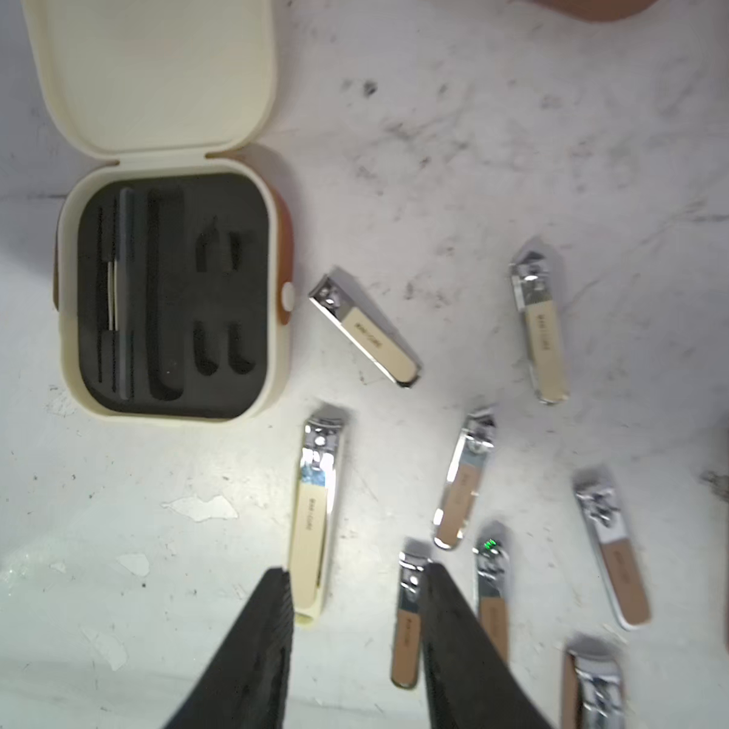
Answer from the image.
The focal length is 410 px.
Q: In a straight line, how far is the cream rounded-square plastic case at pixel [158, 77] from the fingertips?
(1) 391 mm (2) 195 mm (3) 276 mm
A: 2
